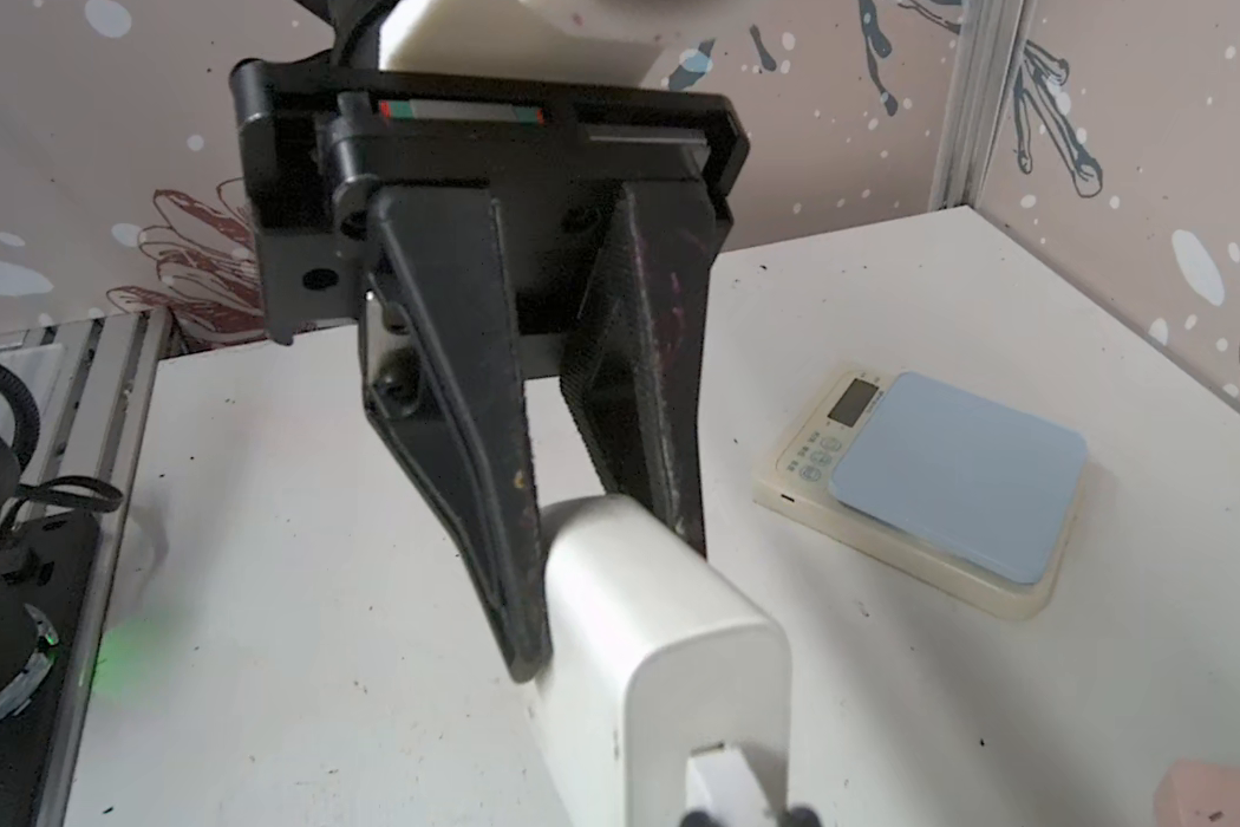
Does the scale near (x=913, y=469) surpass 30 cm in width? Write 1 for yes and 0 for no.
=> 0
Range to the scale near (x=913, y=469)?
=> 47.0 cm.
